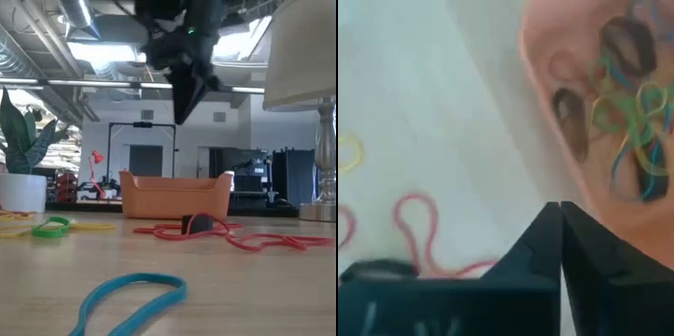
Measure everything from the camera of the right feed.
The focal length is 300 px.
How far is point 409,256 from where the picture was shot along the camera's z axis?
263 mm

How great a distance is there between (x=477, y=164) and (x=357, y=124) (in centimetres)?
10.1

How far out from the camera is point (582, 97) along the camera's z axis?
24.8cm

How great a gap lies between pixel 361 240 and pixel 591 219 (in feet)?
0.760

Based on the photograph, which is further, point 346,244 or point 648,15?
point 346,244

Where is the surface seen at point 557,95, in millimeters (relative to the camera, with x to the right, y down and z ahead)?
(43, -60, 250)

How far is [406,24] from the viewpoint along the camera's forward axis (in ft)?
0.801

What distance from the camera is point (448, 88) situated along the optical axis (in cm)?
25.0

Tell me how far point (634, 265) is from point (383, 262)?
0.241m

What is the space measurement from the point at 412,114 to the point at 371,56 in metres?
0.055

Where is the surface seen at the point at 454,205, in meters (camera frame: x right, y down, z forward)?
(-0.043, 0.032, 0.259)

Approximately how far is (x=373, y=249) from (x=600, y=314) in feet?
0.794

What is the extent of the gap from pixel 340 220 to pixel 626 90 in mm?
260

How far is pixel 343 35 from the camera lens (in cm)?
24.4

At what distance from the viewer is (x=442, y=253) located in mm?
263

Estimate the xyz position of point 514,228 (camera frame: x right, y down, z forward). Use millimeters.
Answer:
(8, 52, 263)

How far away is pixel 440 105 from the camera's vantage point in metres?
0.251

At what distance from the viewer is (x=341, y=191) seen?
256 millimetres

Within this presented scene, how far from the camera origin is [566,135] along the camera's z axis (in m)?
0.253

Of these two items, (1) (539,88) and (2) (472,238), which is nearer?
(1) (539,88)
